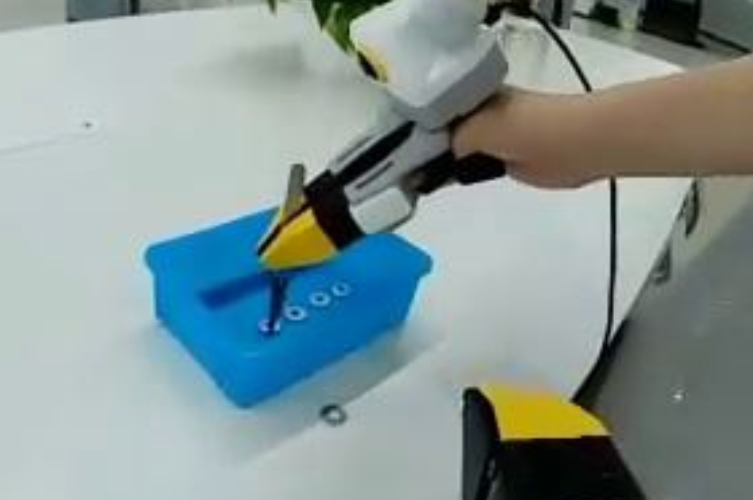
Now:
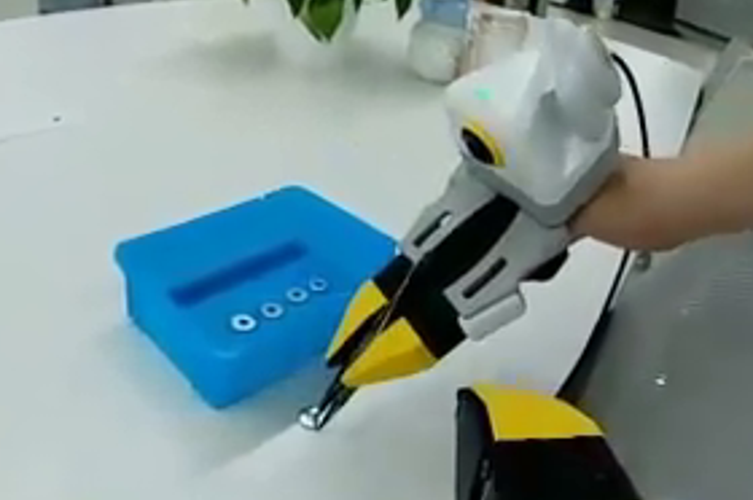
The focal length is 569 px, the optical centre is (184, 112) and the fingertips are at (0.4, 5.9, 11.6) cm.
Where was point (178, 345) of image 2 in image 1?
[205, 346]
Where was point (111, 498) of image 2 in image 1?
[135, 492]
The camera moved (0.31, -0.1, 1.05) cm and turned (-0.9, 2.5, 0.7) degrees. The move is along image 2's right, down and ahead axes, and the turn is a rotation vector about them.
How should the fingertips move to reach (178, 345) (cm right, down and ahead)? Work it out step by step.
In image 1: (205, 346)
Lens distortion: too large to triangulate
Depth ≈ 30.3 cm
Right of the camera ≈ -0.3 cm
Down from the camera ≈ 13.2 cm
From the fingertips = (right, down, depth) - fingertips = (-0.3, 13.2, 30.3) - (0.4, 5.9, 11.6) = (-0.7, 7.3, 18.7) cm
Would closing now pinch that exact spot? no
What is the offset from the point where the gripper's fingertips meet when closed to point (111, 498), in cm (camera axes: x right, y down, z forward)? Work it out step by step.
In image 1: (135, 492)
Lens distortion: too large to triangulate
Depth ≈ 23.6 cm
Right of the camera ≈ -3.7 cm
Down from the camera ≈ 19.4 cm
From the fingertips = (right, down, depth) - fingertips = (-3.7, 19.4, 23.6) - (0.4, 5.9, 11.6) = (-4.1, 13.5, 12.0) cm
Would closing now pinch that exact spot? no
